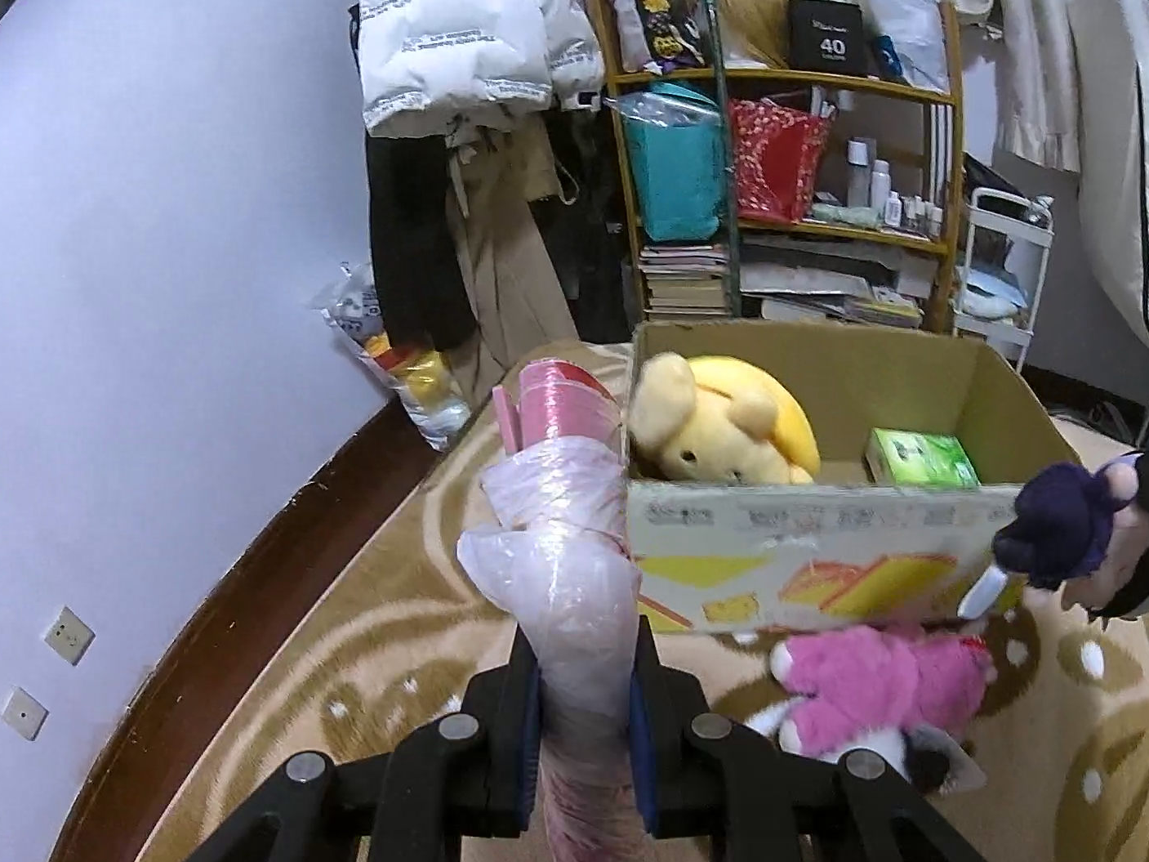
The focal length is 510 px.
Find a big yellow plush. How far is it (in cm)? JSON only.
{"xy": [714, 418], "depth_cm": 18.2}
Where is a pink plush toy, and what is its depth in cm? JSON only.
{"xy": [860, 681], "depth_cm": 19.3}
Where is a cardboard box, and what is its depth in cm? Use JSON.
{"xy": [833, 551], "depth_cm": 19.9}
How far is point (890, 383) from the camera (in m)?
0.283
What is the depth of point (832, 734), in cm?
18.9
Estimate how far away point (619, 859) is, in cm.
10.3
